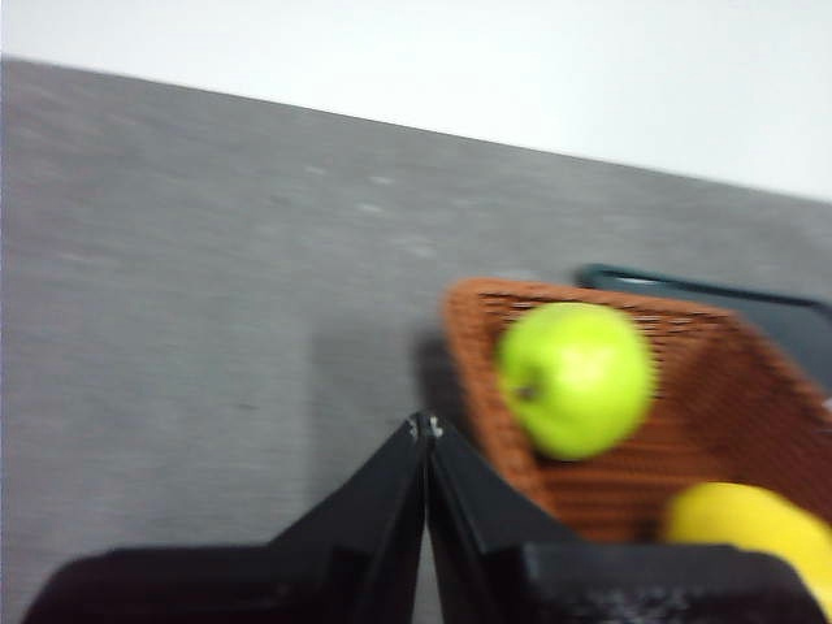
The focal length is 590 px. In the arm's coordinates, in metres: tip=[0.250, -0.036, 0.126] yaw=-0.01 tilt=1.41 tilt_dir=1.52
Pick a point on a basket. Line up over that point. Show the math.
Basket: at (728, 404)
Where the gripper would land: below the picture
Error right in the picture ≈ 0.195 m
Error up in the picture ≈ 0.161 m
Picture right, in the arm's axes = (cos(yaw), sin(yaw)) = (cos(-0.01), sin(-0.01)) = (1.000, -0.010)
Picture up, in the arm's axes = (-sin(yaw), cos(yaw)) = (0.010, 1.000)
Move = error right * picture right + error up * picture up = 0.195 * (1.000, -0.010) + 0.161 * (0.010, 1.000) = (0.197, 0.159) m
Goal = tip + move = (0.250, -0.036) + (0.197, 0.159) = (0.447, 0.123) m
Distance to move = sqrt(0.197^2 + 0.159^2) = 0.253 m
Lined up before moving (within 0.02 m)? 0.253 >= 0.02, so no
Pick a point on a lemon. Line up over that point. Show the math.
Lemon: at (753, 524)
Where the gripper would land: below the picture
Error right in the picture ≈ 0.137 m
Error up in the picture ≈ 0.046 m
Picture right, in the arm's axes = (cos(yaw), sin(yaw)) = (cos(-0.01), sin(-0.01)) = (1.000, -0.010)
Picture up, in the arm's axes = (-sin(yaw), cos(yaw)) = (0.010, 1.000)
Move = error right * picture right + error up * picture up = 0.137 * (1.000, -0.010) + 0.046 * (0.010, 1.000) = (0.137, 0.045) m
Goal = tip + move = (0.250, -0.036) + (0.137, 0.045) = (0.387, 0.009) m
Distance to move = sqrt(0.137^2 + 0.045^2) = 0.144 m
Lined up before moving (within 0.02 m)? 0.144 >= 0.02, so no
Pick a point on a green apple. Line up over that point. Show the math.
Green apple: at (575, 377)
Where the gripper would land: below the picture
Error right in the picture ≈ 0.076 m
Error up in the picture ≈ 0.102 m
Picture right, in the arm's axes = (cos(yaw), sin(yaw)) = (cos(-0.01), sin(-0.01)) = (1.000, -0.010)
Picture up, in the arm's axes = (-sin(yaw), cos(yaw)) = (0.010, 1.000)
Move = error right * picture right + error up * picture up = 0.076 * (1.000, -0.010) + 0.102 * (0.010, 1.000) = (0.077, 0.101) m
Goal = tip + move = (0.250, -0.036) + (0.077, 0.101) = (0.327, 0.065) m
Distance to move = sqrt(0.077^2 + 0.101^2) = 0.127 m
Lined up before moving (within 0.02 m)? 0.127 >= 0.02, so no
